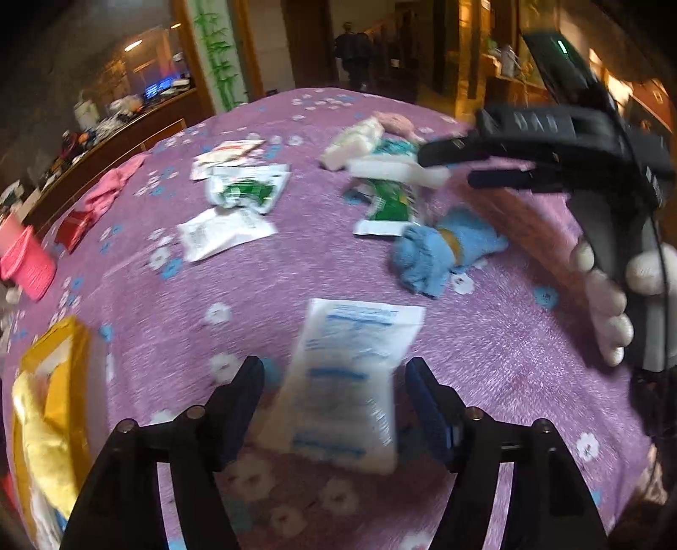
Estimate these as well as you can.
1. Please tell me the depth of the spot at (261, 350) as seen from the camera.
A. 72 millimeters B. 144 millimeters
B
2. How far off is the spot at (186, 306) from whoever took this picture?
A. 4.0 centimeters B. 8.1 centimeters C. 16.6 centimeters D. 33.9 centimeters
C
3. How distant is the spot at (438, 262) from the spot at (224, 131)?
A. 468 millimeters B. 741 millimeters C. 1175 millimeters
A
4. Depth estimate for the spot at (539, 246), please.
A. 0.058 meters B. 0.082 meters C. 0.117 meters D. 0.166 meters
D
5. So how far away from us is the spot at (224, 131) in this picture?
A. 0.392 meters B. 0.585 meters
A
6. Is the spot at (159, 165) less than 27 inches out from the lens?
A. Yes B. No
A
